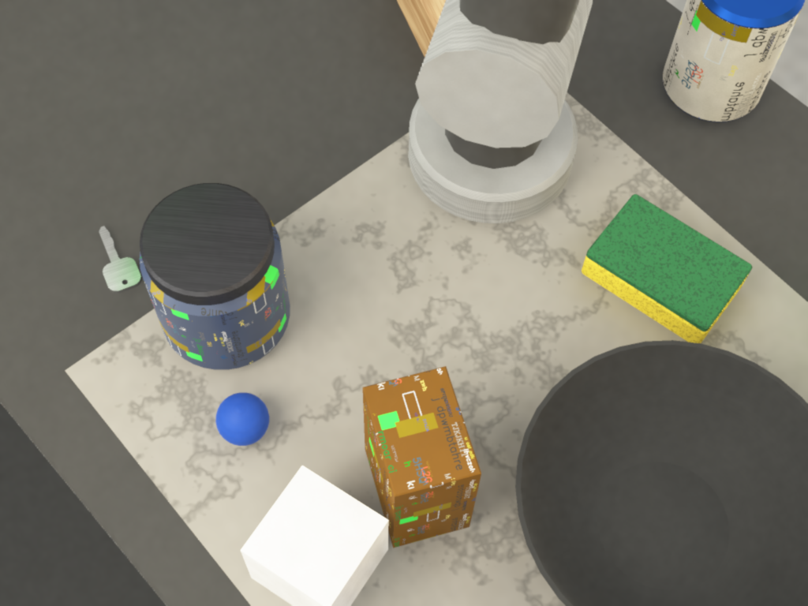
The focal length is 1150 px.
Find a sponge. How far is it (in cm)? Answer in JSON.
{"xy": [665, 269], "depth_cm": 75.6}
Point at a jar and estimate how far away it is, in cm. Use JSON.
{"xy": [215, 275], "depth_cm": 66.5}
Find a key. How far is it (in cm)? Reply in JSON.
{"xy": [118, 267], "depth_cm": 77.9}
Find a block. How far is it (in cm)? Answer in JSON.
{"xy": [316, 544], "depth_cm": 63.5}
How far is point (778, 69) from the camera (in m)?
1.16
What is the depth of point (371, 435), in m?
0.66
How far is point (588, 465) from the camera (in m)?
0.71
